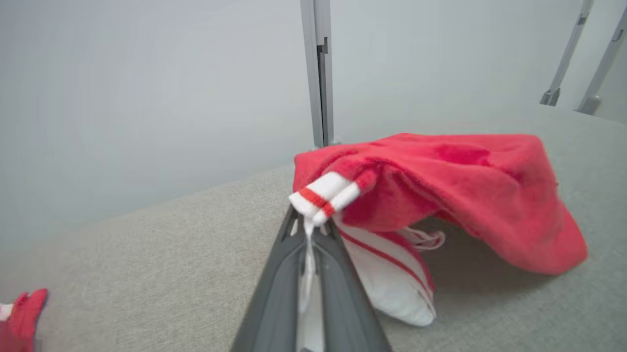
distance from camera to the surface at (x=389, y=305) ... 0.136 metres
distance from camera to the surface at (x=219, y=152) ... 0.569 metres
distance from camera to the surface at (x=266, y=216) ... 0.260 metres
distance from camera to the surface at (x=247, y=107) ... 0.544 metres
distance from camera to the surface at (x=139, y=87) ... 0.444 metres
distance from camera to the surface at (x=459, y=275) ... 0.183 metres
